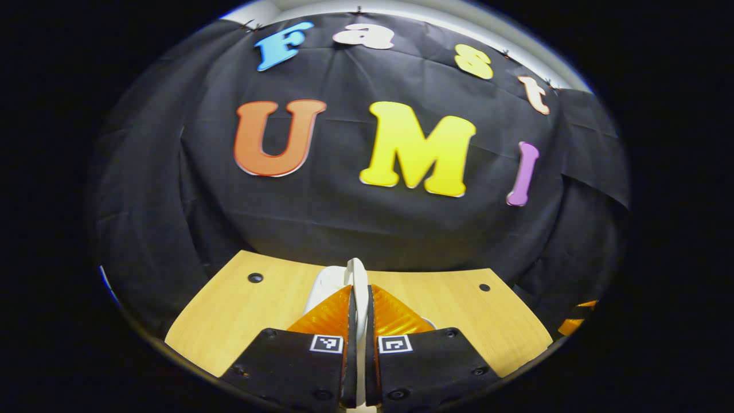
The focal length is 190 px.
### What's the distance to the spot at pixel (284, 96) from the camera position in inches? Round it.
16 inches, roughly.

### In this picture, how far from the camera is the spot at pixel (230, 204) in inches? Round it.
Estimated at 20 inches.

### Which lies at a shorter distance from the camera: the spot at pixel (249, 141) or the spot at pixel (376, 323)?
Pretty sure it's the spot at pixel (376, 323).

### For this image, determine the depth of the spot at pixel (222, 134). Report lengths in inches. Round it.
Estimated at 17 inches.

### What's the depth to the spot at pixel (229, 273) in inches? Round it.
Close to 16 inches.

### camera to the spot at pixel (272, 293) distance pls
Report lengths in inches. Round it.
About 16 inches from the camera.

